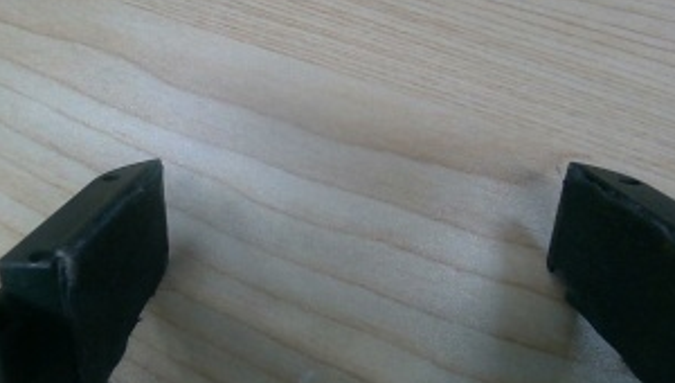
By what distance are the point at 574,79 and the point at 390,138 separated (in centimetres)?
5.9

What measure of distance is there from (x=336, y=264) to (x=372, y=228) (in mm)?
14

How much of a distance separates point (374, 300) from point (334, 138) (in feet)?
0.153

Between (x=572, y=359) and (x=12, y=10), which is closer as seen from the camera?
(x=572, y=359)

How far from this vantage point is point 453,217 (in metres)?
0.133

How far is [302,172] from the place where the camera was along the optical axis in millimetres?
137

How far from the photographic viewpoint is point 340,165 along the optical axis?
13.8 cm

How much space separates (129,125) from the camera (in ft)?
0.470

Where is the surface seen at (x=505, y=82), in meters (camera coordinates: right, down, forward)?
(0.050, -0.033, 0.148)

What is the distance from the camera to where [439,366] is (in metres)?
0.120

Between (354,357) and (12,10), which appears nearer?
(354,357)

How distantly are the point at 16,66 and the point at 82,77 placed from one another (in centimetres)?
2.4

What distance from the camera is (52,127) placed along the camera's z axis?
0.470ft

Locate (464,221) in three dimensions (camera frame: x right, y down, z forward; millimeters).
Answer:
(33, 8, 132)

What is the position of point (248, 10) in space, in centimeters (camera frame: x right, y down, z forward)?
(-2.9, -6.0, 15.8)

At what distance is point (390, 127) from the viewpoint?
0.466ft

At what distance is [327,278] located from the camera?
0.417ft

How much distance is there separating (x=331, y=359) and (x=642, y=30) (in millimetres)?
136

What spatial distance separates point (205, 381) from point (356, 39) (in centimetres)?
10.7

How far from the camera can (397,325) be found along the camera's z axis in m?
0.123
